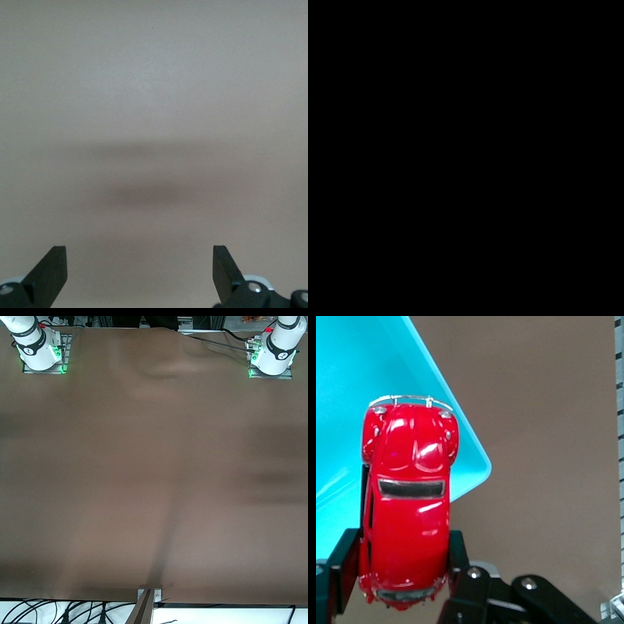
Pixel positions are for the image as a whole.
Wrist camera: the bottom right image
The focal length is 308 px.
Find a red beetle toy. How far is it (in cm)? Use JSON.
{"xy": [408, 505], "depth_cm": 12.7}
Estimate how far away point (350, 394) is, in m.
0.30
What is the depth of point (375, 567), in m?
0.13
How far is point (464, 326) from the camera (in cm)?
30.1
